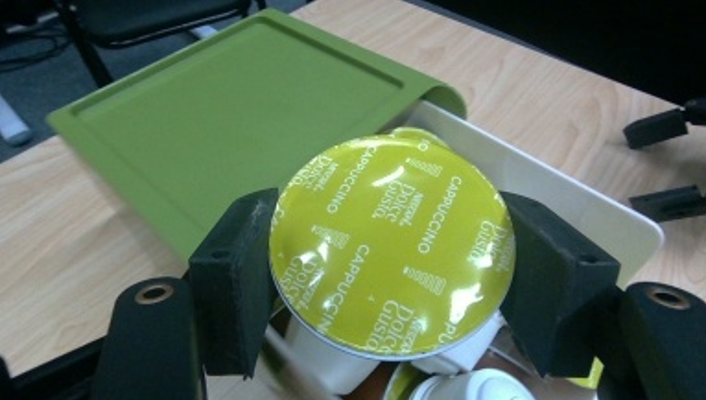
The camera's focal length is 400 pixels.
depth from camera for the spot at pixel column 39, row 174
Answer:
about 12.8 inches
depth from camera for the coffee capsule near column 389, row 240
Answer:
about 3.0 inches
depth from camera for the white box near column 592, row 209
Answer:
about 6.8 inches
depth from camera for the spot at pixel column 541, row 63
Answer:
about 16.9 inches
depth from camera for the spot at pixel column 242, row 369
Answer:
about 2.9 inches
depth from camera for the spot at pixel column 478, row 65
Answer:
about 16.7 inches
